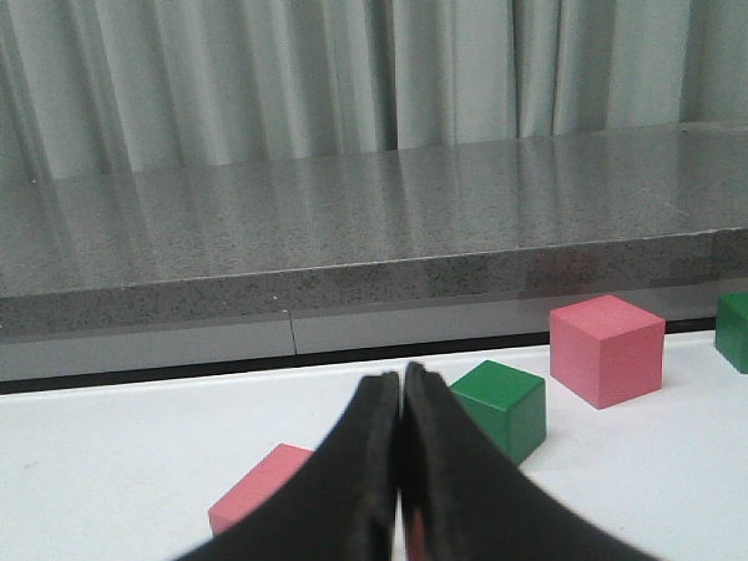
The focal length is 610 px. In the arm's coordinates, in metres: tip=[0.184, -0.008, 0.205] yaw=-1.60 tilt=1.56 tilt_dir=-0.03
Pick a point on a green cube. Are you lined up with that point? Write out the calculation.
Green cube: pixel (501, 408)
Spot straight below the gripper: below the picture
Gap right in the picture ≈ 0.063 m
Gap up in the picture ≈ 0.235 m
Picture right, in the arm's axes = (cos(yaw), sin(yaw)) = (cos(-1.60), sin(-1.60)) = (-0.029, -1.000)
Picture up, in the arm's axes = (-sin(yaw), cos(yaw)) = (1.000, -0.029)
Move = gap right × picture right + gap up × picture up = 0.063 × (-0.029, -1.000) + 0.235 × (1.000, -0.029) = (0.233, -0.070) m
New position = tip + move = (0.184, -0.008) + (0.233, -0.070) = (0.417, -0.078) m
Length of the move = √(0.233² + (-0.070)²) = 0.243 m
Lined up (within 0.02 m)? 0.243 ≥ 0.02, so no
